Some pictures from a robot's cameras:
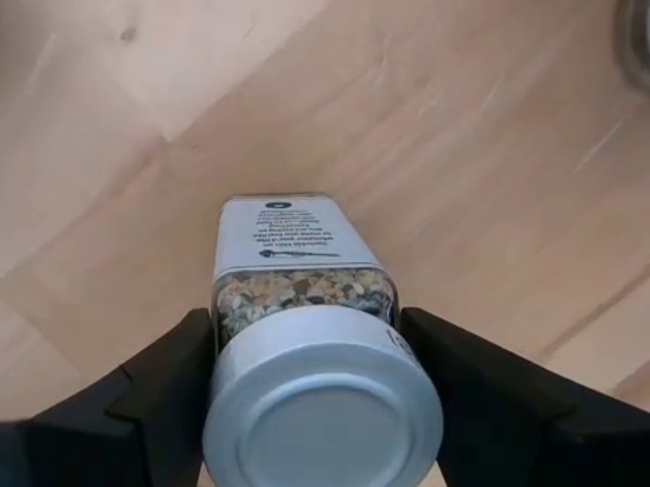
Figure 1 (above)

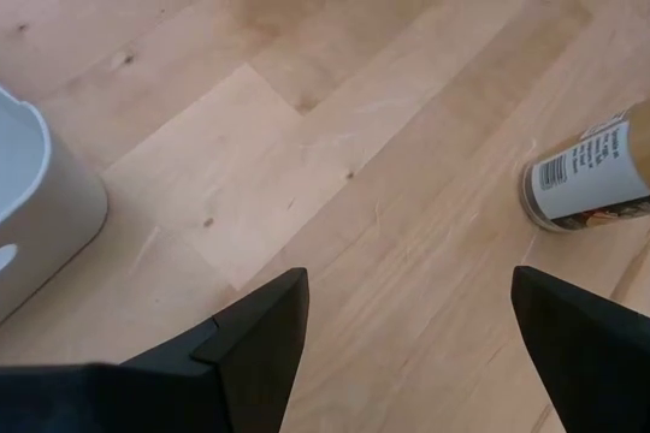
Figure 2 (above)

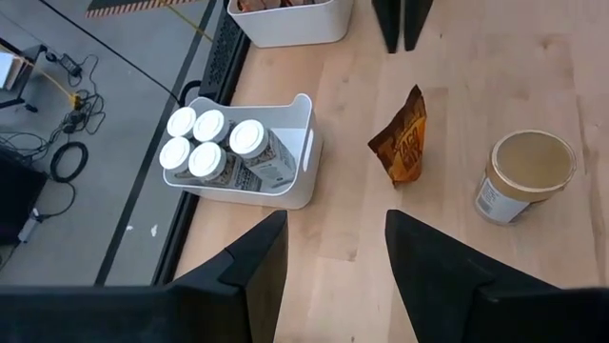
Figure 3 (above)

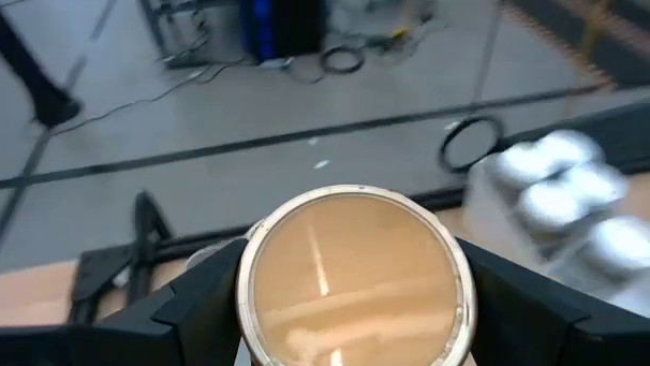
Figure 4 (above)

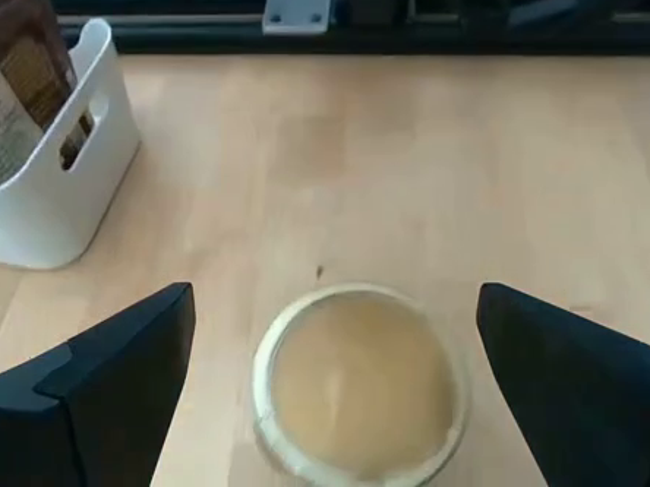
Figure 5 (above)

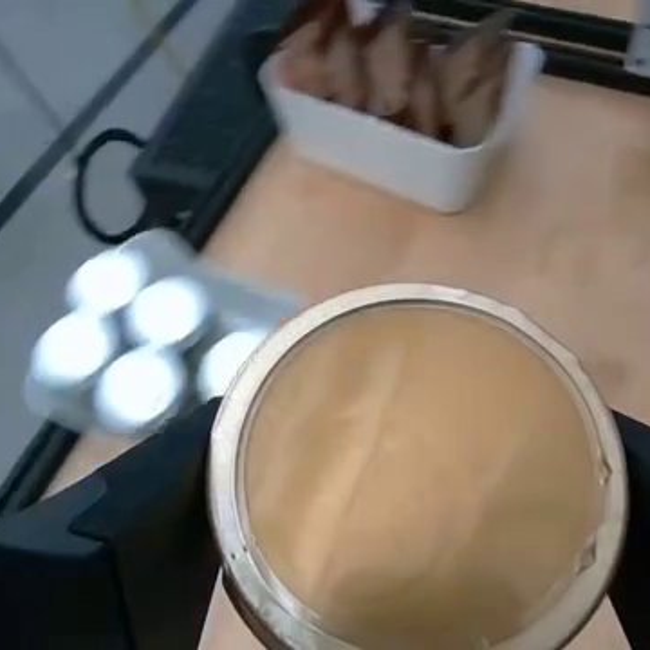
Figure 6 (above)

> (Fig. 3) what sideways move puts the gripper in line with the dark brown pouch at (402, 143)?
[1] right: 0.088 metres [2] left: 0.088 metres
[1]
